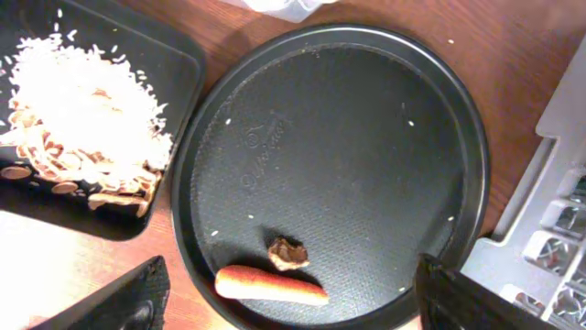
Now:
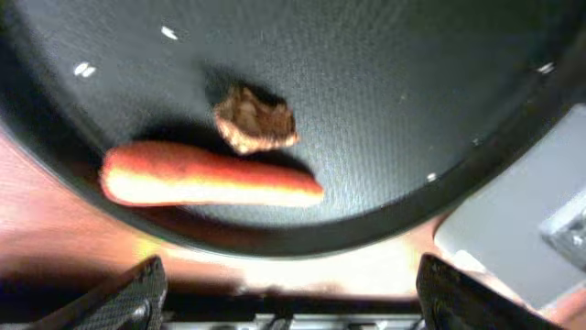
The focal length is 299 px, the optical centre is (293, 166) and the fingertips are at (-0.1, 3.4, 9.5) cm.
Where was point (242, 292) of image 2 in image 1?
out of view
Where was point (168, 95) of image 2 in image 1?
[247, 242]
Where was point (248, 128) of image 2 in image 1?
[284, 257]
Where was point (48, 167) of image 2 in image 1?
[194, 279]
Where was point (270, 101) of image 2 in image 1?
[294, 243]
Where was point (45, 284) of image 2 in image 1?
out of view
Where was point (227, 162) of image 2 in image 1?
[274, 276]
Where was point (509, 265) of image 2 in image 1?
out of view
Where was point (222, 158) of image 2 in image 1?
[272, 275]
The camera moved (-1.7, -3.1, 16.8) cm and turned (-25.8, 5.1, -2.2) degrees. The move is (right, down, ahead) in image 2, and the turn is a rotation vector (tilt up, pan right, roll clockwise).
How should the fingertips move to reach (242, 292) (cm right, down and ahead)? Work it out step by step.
Match in image 1: out of view, so can't triangulate
Depth ≈ 27.1 cm
Right of the camera ≈ -4.7 cm
Down from the camera ≈ 11.6 cm
From the fingertips = (right, down, depth) − fingertips = (-4.7, 11.6, 27.1) − (-0.1, 3.4, 9.5) = (-4.6, 8.2, 17.6) cm
Between the fingers? no
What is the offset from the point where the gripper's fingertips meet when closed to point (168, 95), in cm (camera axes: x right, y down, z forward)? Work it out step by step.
Match in image 1: (247, 242)
Lens distortion: small
Corrected for the turn = (247, 242) rotated by (25.8, -5.1, 2.2) degrees = (219, 103)
Disparity in x = 219 − 168 = 51 px
Pixels from centre = 219 − 293 = -74 px
Depth = (focal length × move right − pixels from centre × move ahead) / disparity = (299 × (-1.7) − (-74) × 16.8) / 51 = (-508.3 − (-1243.2)) / 51 = 734.9 / 51 = 14.4 cm
Right of the camera = (x − centre x) × depth / focal length = (168 − 293) × 14.4 / 299 = -6.0 cm
Down from the camera = (y − centre y) × depth / focal length = (95 − 166) × 14.4 / 299 = -3.4 cm
From the fingertips = (right, down, depth) − fingertips = (-6.0, -3.4, 14.4) − (-0.1, 3.4, 9.5) = (-5.9, -6.8, 4.9) cm
Between the fingers? no
